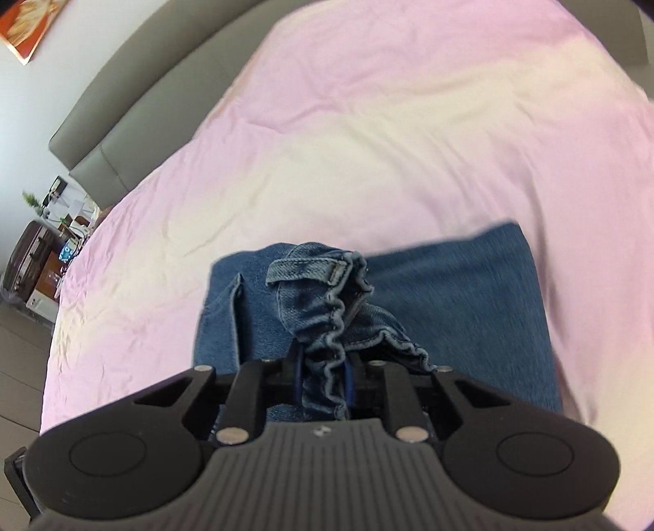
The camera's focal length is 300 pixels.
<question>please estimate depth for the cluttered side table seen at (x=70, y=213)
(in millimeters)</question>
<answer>1274mm</answer>
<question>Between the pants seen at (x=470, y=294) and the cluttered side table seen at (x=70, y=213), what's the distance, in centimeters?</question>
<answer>192.5cm</answer>
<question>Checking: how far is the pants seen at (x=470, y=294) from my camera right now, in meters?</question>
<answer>0.241m</answer>
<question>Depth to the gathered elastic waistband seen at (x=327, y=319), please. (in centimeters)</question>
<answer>12.8cm</answer>
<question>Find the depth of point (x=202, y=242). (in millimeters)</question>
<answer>479mm</answer>
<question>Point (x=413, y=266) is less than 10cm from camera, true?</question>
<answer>no</answer>
